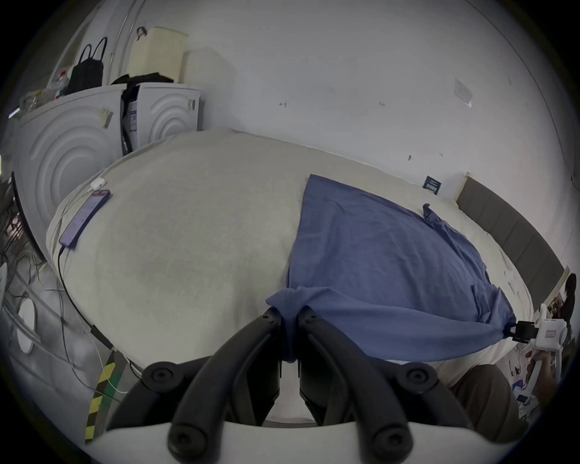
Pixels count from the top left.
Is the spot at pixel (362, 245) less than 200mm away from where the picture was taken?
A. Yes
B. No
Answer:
B
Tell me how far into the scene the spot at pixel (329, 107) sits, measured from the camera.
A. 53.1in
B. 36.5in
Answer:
B
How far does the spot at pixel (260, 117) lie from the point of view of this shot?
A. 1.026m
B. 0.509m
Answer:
A
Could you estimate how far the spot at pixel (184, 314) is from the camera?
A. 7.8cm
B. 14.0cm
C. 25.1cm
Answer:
B
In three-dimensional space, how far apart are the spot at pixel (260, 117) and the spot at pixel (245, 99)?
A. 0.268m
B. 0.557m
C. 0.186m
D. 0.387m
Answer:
C
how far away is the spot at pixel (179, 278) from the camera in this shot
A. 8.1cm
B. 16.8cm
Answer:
B
